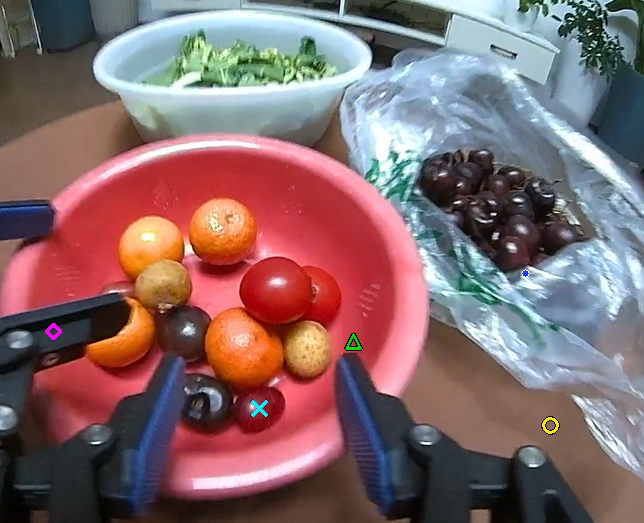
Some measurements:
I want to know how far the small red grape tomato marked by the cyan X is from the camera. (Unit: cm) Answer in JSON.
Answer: {"result_cm": 14.9}
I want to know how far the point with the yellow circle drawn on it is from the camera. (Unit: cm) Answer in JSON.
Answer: {"result_cm": 18.5}
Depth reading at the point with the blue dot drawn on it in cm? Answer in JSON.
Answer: {"result_cm": 18.7}
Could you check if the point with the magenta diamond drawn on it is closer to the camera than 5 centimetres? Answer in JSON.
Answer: {"result": false}
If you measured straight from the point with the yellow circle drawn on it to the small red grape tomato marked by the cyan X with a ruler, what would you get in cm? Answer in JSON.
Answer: {"result_cm": 17.6}
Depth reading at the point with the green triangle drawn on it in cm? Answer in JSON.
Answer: {"result_cm": 17.8}
